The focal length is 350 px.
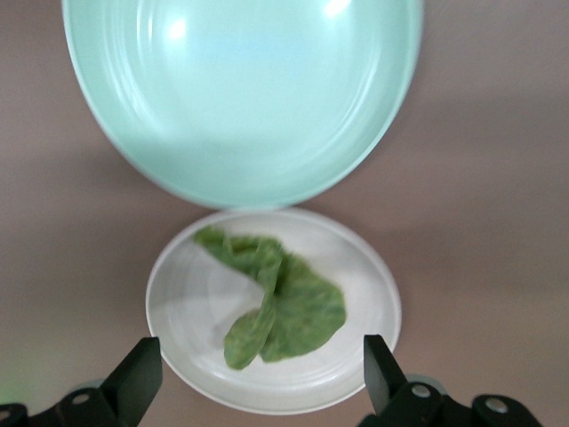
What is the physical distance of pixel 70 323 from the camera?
316 mm

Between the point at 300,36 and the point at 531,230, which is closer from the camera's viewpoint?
the point at 300,36

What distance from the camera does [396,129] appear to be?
0.231 metres

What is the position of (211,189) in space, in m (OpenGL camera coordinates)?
(-0.052, 0.018, -0.235)

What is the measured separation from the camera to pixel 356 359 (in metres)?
0.288

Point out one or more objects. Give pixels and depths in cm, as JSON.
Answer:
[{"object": "beige-pink plate", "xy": [182, 303], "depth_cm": 27.9}]

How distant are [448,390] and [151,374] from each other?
11.05 inches

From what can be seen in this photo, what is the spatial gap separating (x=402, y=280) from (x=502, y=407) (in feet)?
0.604

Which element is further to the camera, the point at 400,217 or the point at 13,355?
the point at 13,355

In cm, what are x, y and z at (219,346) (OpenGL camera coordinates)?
(-5.8, -11.2, -29.3)

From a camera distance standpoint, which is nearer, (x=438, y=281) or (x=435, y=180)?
(x=435, y=180)

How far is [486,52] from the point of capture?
0.210m

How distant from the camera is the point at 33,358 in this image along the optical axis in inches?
13.28

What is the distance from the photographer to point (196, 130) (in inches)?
9.06

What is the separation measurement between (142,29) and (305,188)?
14.0 centimetres

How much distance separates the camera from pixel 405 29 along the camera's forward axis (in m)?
0.194

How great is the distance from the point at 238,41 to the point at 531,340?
0.324 metres

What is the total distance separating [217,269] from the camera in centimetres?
26.8
